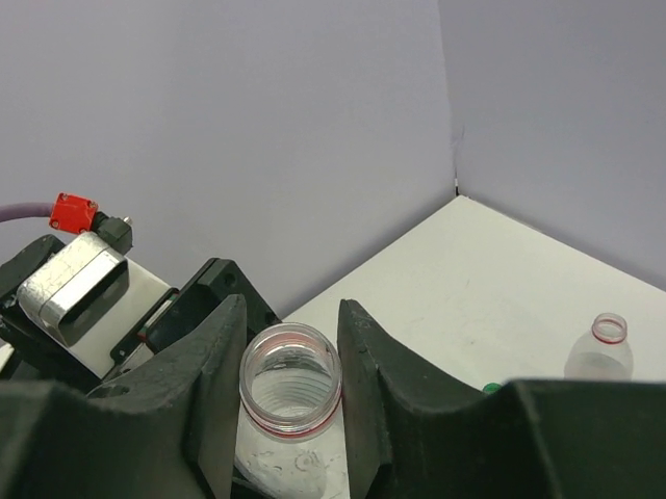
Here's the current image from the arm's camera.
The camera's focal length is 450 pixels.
Q: I'd like the distance from the camera to the spot at pixel column 497, row 305.
A: 81.5 cm
Q: Roughly how far is the spot at pixel column 497, row 305 from the spot at pixel column 322, row 37 in the actual scene?
A: 53.7 cm
Q: From the camera's point of view, how much farther is the spot at pixel column 322, row 37 than the spot at pixel column 1, row 169?
A: 17.3 cm
Q: What depth does the camera see the spot at pixel column 105, row 101 at?
A: 55.5 cm
Q: closer one? the spot at pixel column 456, row 122 / the spot at pixel column 90, row 128
A: The spot at pixel column 90, row 128
Q: In three-dimensional space, how far apart are the spot at pixel column 105, row 101 and the spot at pixel column 456, row 122?
A: 66.2 cm
Q: How far off is the spot at pixel column 174, row 60 from whoever took this picture?
A: 58.3 cm
